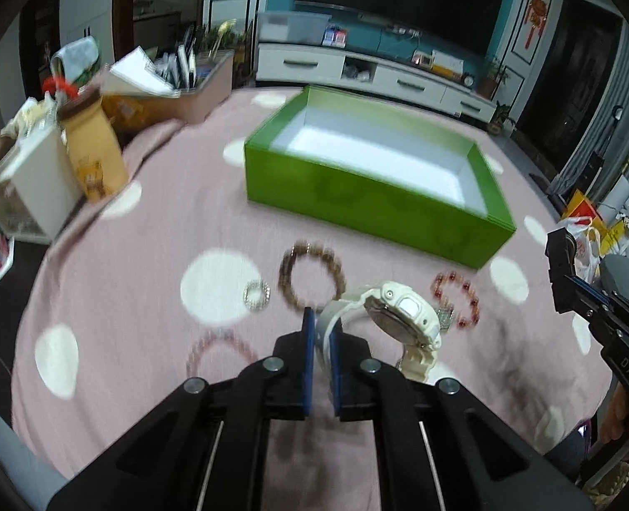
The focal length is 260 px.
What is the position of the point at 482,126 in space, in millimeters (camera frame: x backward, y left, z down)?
(-1839, -1611, -1236)

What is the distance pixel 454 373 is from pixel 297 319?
145 mm

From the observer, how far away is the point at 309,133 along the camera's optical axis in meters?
0.368

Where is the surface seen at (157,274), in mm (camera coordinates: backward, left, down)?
(-200, 142, 18)

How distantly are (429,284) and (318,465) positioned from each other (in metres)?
0.189

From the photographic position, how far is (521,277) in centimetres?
25.8

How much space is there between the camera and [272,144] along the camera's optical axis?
10.82 inches

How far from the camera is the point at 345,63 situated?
1453 mm

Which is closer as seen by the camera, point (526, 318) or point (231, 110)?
point (526, 318)

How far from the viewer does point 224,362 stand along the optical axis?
0.169 m

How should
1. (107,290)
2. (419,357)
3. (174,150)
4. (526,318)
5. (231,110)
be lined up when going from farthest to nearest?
(231,110) > (174,150) > (526,318) > (107,290) > (419,357)

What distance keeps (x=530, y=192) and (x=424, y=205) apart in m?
0.456

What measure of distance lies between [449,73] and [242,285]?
241.2 cm

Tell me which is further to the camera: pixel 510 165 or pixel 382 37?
pixel 382 37

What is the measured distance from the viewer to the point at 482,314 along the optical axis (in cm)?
21.9

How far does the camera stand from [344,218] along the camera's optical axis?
0.813 ft

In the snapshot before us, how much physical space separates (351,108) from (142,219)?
12.63 inches

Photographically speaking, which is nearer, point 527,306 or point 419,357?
point 419,357

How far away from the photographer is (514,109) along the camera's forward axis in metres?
1.753

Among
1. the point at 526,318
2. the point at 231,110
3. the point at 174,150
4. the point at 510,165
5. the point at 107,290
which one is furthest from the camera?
the point at 510,165

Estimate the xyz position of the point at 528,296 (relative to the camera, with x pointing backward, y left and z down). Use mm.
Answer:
(-239, -274, 55)

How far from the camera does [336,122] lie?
1.180ft

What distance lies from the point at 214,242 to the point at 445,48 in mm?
2423
